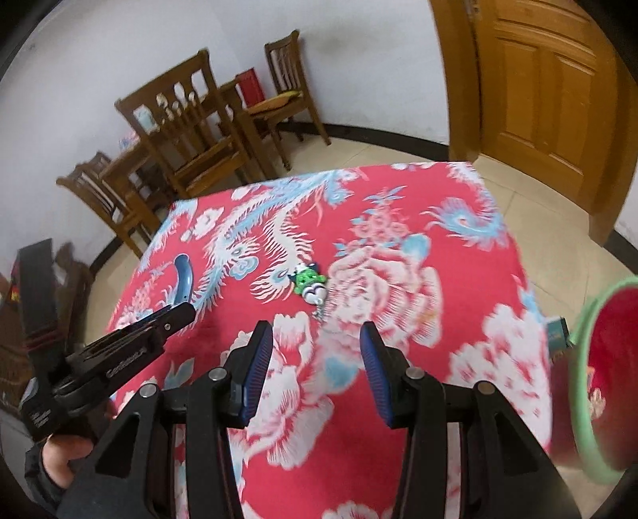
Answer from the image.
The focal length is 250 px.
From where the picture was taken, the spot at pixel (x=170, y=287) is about 0.302 metres away.
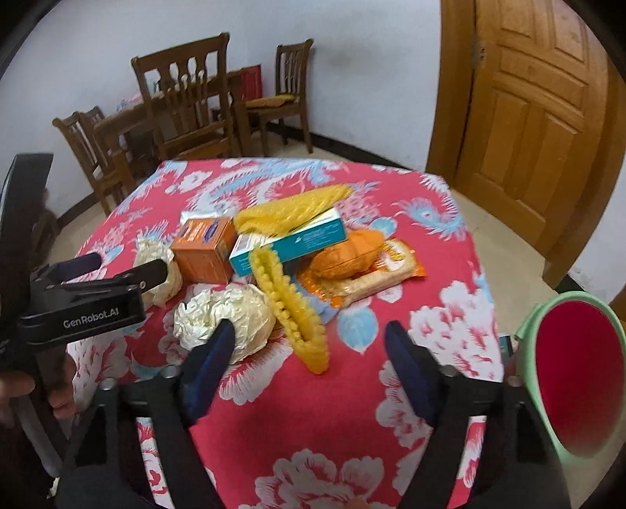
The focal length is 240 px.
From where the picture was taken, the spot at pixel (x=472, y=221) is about 1.115 metres away.
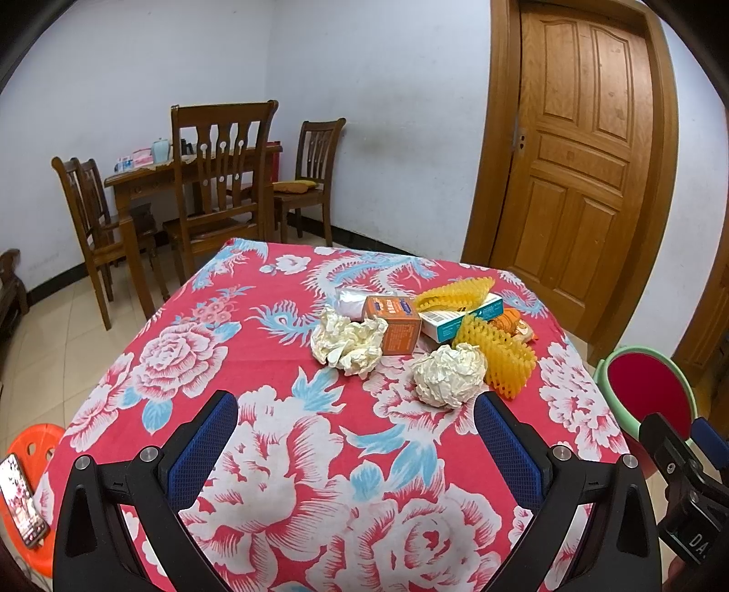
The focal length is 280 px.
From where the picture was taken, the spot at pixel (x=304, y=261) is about 0.456 metres away.
